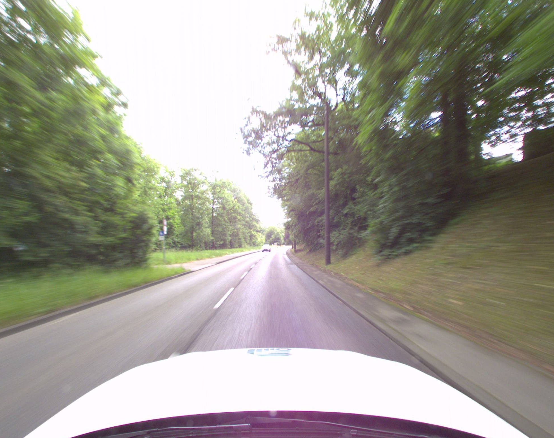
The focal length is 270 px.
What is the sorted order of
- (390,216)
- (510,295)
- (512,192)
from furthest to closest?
(390,216), (512,192), (510,295)

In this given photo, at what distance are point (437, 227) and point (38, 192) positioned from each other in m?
13.2

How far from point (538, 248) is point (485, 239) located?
1.63 metres

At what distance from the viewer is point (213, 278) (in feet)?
42.0

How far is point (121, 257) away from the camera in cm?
1207

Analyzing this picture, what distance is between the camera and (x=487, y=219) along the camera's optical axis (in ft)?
27.1

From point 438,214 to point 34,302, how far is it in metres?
13.4

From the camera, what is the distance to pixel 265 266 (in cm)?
1987

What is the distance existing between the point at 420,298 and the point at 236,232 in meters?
68.0

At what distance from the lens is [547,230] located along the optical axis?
581 cm

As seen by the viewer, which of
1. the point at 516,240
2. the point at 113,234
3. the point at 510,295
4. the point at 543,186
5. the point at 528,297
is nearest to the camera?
the point at 528,297

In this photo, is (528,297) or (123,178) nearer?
(528,297)

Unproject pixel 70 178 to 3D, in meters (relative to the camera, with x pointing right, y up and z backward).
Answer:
(-6.87, 1.30, -8.94)

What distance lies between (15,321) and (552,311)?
351 inches

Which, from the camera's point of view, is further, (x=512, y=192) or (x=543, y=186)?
(x=512, y=192)

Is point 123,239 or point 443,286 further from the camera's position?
point 123,239

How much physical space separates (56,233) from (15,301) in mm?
5435

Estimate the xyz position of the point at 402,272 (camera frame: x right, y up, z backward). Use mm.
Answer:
(3926, -1685, -8668)

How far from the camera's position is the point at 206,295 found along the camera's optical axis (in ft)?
27.4

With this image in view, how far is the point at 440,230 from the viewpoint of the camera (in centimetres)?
979

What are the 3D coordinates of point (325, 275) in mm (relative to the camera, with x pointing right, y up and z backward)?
(2227, -2582, -12585)

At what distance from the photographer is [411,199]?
10.9 m

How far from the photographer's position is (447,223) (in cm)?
987
